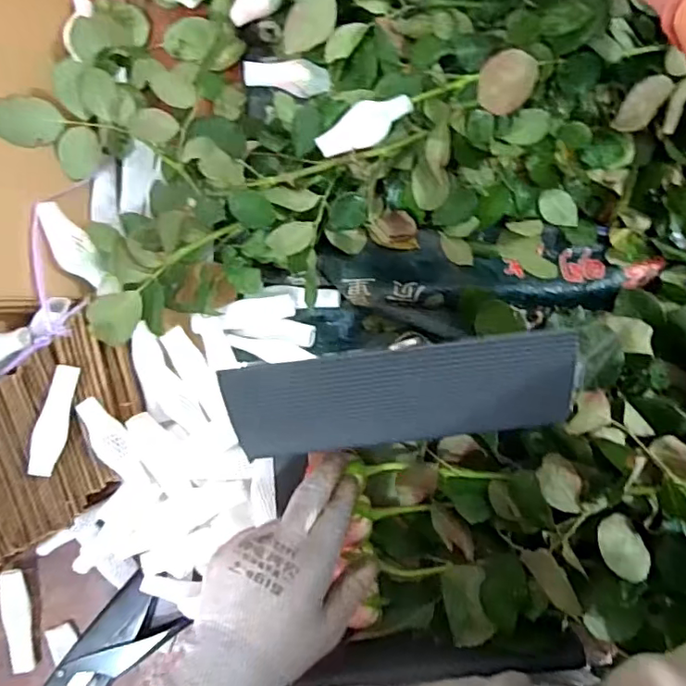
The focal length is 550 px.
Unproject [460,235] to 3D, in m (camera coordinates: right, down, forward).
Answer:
(0.111, -0.100, 0.502)

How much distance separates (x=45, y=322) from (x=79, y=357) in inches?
1.54

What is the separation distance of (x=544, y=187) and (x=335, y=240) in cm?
20.3

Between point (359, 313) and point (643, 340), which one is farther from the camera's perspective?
point (359, 313)

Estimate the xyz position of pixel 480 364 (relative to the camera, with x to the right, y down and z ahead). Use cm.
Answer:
(8.3, 1.3, 32.2)

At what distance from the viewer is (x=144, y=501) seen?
503 mm

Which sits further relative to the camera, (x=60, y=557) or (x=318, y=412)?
(x=60, y=557)

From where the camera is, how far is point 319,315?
1.703 ft

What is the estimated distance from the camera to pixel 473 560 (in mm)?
392

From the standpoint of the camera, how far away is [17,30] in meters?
0.772

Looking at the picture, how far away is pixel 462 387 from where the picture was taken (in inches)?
13.00

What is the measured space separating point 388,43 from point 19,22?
0.577 metres

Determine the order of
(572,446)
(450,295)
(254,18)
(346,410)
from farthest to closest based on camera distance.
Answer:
(254,18)
(450,295)
(572,446)
(346,410)

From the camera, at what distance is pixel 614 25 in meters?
0.464

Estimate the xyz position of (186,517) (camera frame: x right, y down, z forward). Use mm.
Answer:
(-137, 155, 509)

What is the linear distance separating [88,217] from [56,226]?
0.050 metres

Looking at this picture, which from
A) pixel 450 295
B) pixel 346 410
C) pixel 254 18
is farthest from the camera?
pixel 254 18

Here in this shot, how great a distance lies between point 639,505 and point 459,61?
403 mm

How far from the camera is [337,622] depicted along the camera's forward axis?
1.156 feet

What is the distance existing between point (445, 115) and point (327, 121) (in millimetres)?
104

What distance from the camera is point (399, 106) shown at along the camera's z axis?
463 millimetres

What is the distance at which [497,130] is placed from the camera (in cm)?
49.7

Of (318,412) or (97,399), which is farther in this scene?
(97,399)
